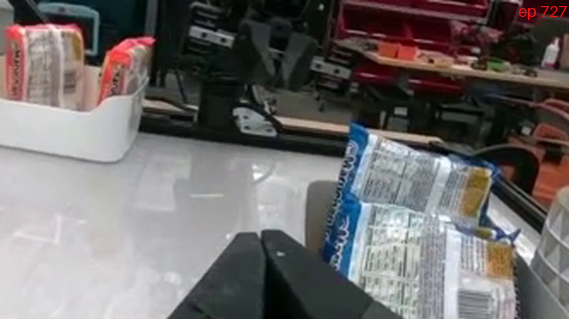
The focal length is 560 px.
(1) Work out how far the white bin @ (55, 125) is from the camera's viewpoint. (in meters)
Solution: 0.58 metres.
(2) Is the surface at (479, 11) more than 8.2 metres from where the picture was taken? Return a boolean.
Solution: False
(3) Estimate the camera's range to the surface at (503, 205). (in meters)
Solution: 0.70 metres.
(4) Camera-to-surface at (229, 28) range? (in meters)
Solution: 0.57 metres.
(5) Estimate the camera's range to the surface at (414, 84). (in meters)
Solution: 3.27 metres.
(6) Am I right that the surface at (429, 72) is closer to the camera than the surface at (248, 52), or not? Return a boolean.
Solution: False
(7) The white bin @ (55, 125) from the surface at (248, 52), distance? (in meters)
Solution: 0.23 metres.
